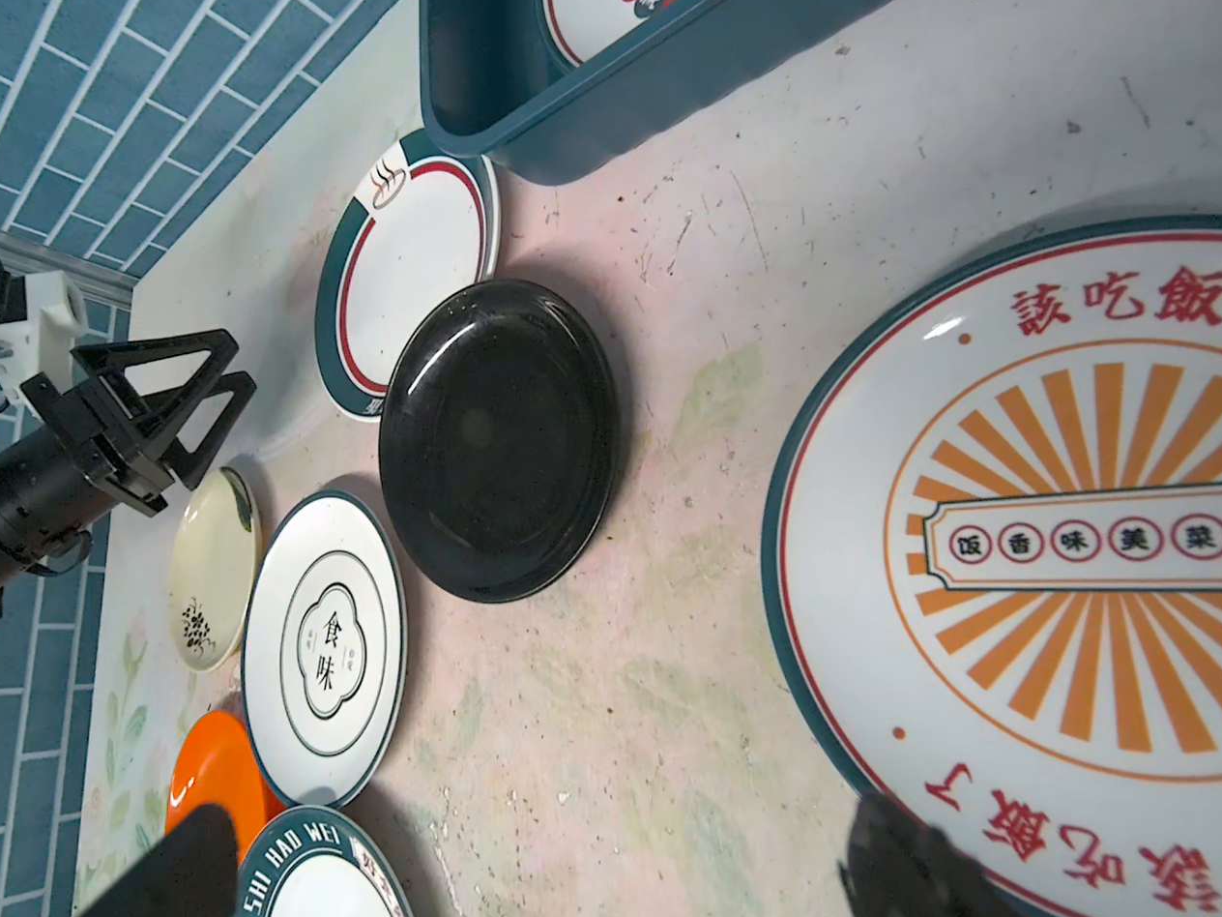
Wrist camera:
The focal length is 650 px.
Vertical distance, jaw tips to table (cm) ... 18
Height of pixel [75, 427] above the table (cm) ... 16
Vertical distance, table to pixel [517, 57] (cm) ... 3
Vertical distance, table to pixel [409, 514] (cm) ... 2
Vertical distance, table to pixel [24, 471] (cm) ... 17
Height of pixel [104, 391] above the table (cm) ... 15
